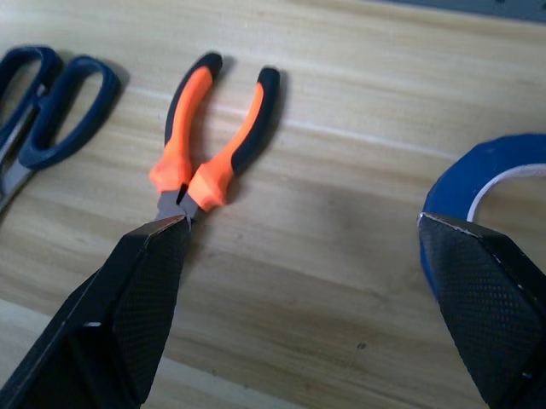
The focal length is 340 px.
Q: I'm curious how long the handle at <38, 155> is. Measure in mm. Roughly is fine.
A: Approx. 75 millimetres.
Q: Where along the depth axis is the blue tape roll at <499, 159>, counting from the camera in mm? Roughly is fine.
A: Approx. 168 millimetres.
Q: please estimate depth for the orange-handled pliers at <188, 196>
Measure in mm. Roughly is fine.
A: Approx. 168 millimetres.
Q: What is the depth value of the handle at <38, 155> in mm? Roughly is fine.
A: Approx. 189 millimetres.
